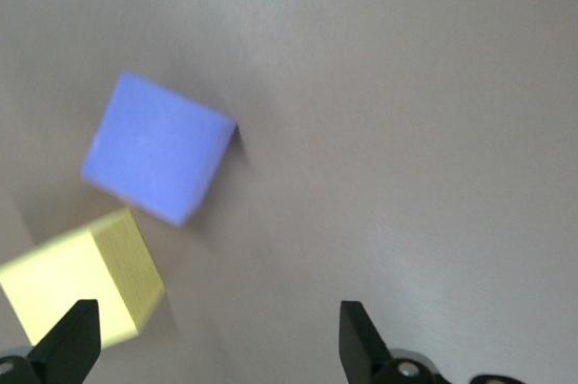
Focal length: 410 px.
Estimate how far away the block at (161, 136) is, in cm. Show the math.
True size ≈ 6.3 cm
Edge pixels: (131, 204), (181, 95)
Size in the image = sqrt((181 - 131)^2 + (204 - 95)^2) = 120 px
Depth = focal length * true size / size in the image = 410 * 6.3 / 120 = 21.5 cm
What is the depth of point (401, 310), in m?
0.275
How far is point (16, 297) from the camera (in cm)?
22.7
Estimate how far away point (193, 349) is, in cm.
29.0
